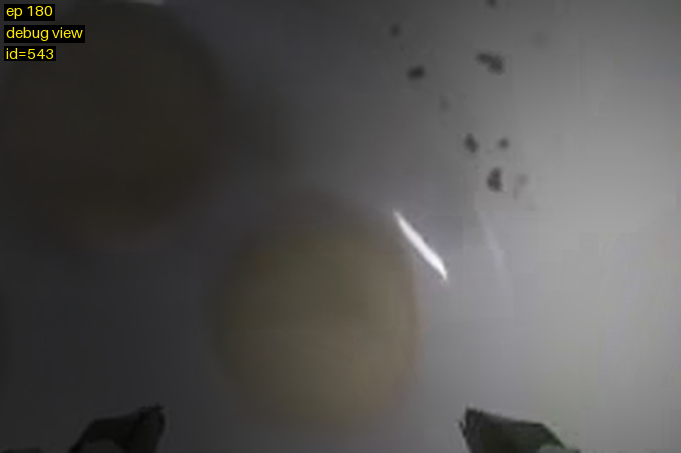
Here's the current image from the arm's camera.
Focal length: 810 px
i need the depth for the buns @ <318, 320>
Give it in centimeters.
32.5 centimeters
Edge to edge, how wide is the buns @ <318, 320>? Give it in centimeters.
8.7 centimeters
